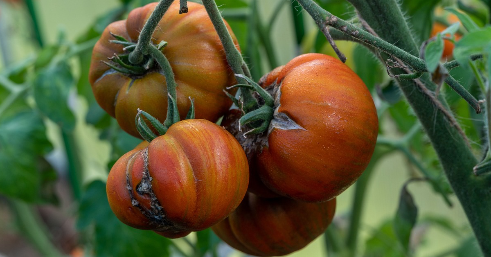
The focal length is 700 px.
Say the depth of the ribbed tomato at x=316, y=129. Approximately 351 millimeters
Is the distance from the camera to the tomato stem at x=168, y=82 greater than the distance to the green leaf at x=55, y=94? No
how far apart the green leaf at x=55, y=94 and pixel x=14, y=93 Approximately 91 millimeters
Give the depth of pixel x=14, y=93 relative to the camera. Approximately 652 millimeters
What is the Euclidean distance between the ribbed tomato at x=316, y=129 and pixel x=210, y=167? Approximately 59 millimeters
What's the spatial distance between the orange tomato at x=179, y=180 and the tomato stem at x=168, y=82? Approximately 57 millimeters
